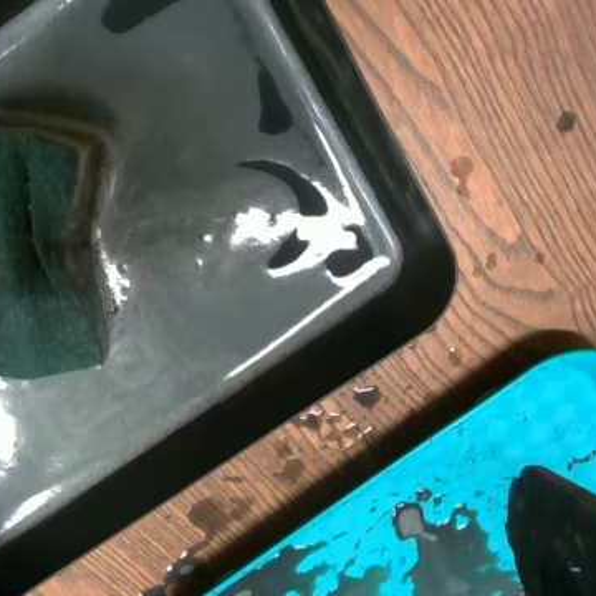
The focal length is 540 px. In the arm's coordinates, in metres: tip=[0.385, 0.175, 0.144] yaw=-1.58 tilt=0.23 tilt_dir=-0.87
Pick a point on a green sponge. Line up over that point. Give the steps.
Green sponge: at (17, 171)
Going straight down, the gripper lands at: (187, 276)
Gap right in the picture ≈ -0.057 m
Gap up in the picture ≈ 0.046 m
Picture right, in the arm's axes = (cos(yaw), sin(yaw)) = (cos(-1.58), sin(-1.58)) = (-0.009, -1.000)
Picture up, in the arm's axes = (-sin(yaw), cos(yaw)) = (1.000, -0.009)
Move = gap right × picture right + gap up × picture up = -0.057 × (-0.009, -1.000) + 0.046 × (1.000, -0.009) = (0.047, 0.057) m
Target = tip + move = (0.385, 0.175) + (0.047, 0.057) = (0.432, 0.232) m
Length of the move = √(0.047² + 0.057²) = 0.074 m
Lined up before moving (within 0.02 m)? 0.074 ≥ 0.02, so no
